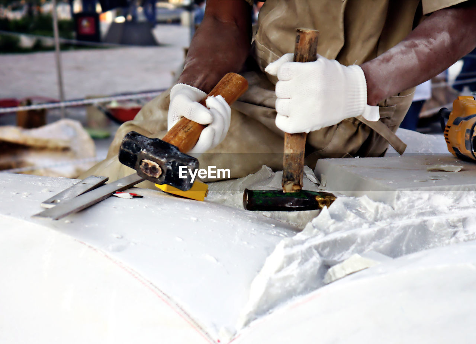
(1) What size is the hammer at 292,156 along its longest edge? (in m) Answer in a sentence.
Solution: It's about 0.280 metres long.
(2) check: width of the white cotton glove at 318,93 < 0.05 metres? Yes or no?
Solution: No.
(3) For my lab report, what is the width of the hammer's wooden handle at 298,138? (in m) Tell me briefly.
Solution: roughly 0.034 metres
